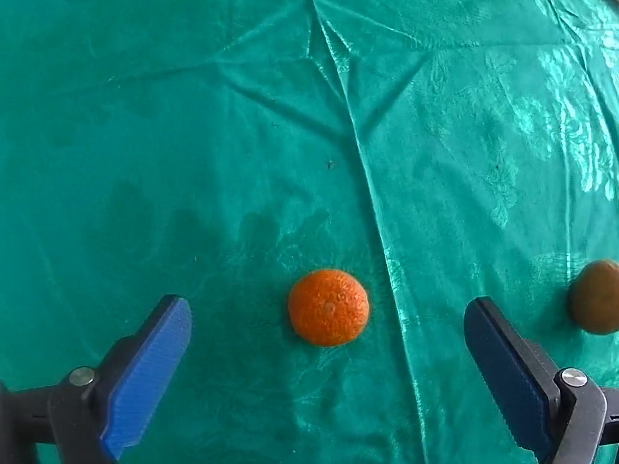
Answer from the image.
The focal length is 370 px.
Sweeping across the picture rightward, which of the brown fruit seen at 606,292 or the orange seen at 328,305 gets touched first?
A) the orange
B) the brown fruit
A
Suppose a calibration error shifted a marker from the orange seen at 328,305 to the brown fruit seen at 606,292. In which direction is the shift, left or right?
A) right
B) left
A
